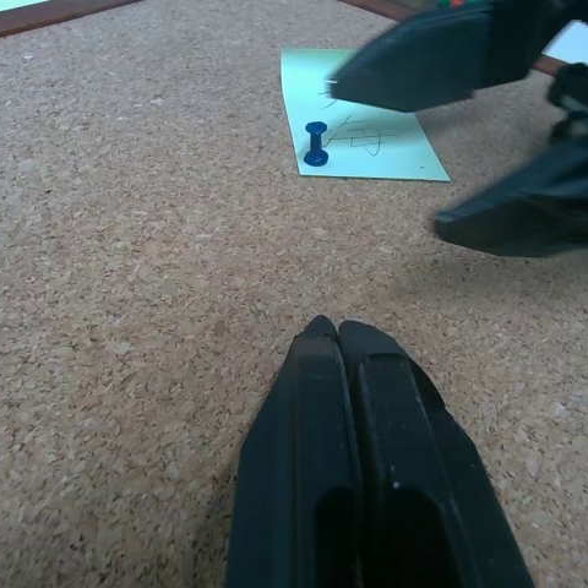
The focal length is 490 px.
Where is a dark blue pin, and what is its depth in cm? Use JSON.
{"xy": [315, 158], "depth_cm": 15.7}
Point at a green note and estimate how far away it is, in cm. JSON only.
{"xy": [369, 141], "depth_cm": 17.3}
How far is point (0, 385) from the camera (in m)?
0.095
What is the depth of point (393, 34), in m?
0.146
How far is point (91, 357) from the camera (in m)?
0.102
